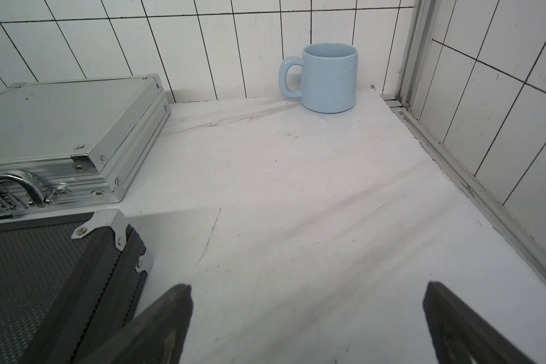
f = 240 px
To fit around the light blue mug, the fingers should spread 13 cm.
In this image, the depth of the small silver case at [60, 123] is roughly 27 cm.
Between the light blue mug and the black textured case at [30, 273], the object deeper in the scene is the light blue mug.
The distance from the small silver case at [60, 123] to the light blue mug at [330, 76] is 34 cm.
